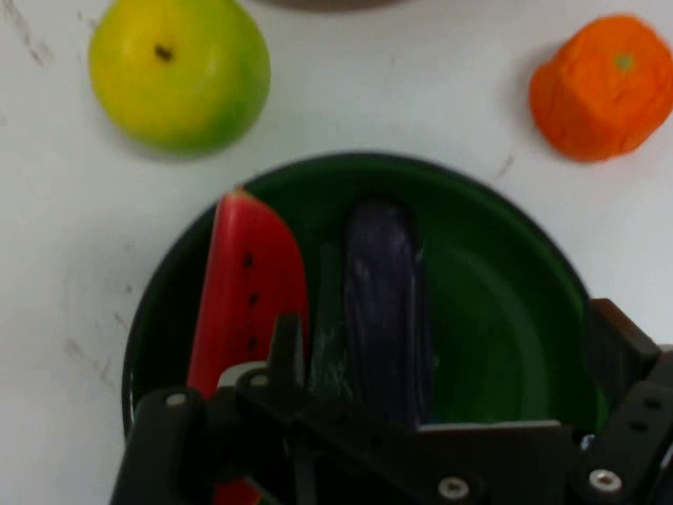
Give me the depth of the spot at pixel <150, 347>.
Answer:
30.7 centimeters or so.
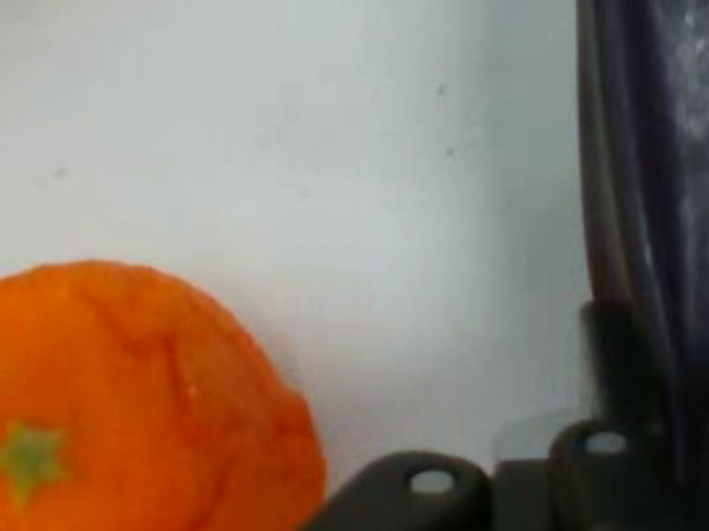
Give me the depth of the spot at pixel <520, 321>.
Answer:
23.6 centimeters or so.
